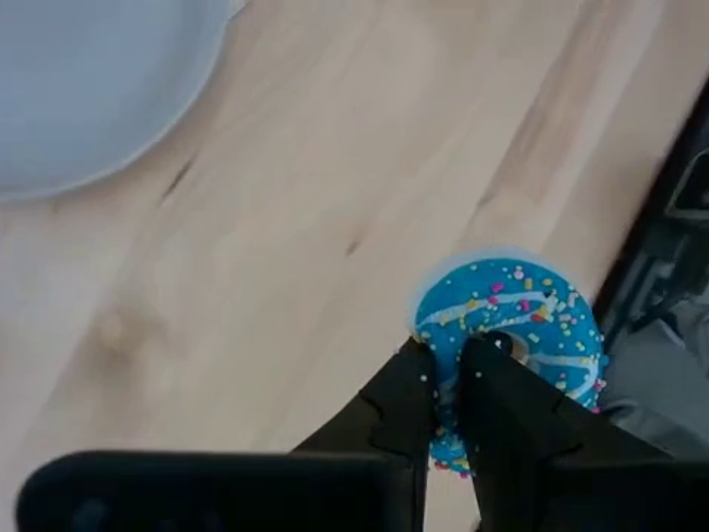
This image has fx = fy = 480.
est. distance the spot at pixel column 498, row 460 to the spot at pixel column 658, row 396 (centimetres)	28.3
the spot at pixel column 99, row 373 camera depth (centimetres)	23.0
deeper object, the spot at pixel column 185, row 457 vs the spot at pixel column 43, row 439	spot at pixel column 43, row 439
